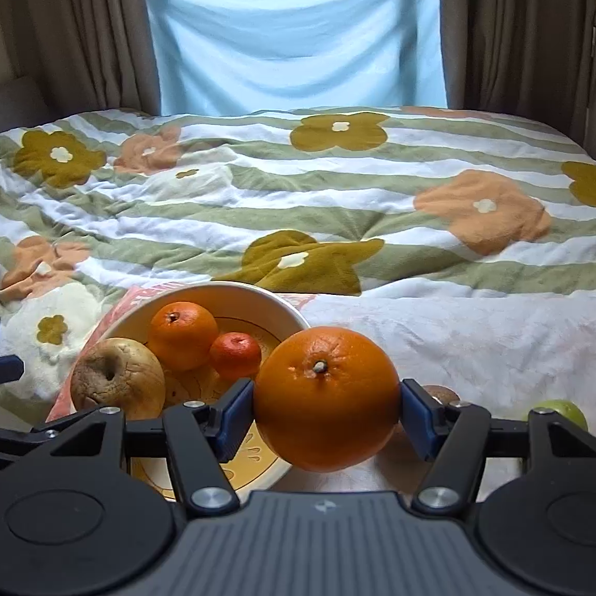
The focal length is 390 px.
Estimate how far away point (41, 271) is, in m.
0.707
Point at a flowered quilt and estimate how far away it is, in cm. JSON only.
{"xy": [318, 199], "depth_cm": 78.8}
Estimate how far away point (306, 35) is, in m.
1.188
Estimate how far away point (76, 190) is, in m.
0.896
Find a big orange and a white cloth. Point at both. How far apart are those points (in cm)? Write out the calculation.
Big orange: pixel (327, 398), depth ≈ 11.8 cm
White cloth: pixel (552, 349), depth ≈ 28.5 cm
Offset across the image ≈ 19.4 cm
Depth offset = 28.5 - 11.8 = 16.7 cm
Distance = √(offset across the image² + depth offset²) = √(19.4² + 16.7²) = 25.6 cm
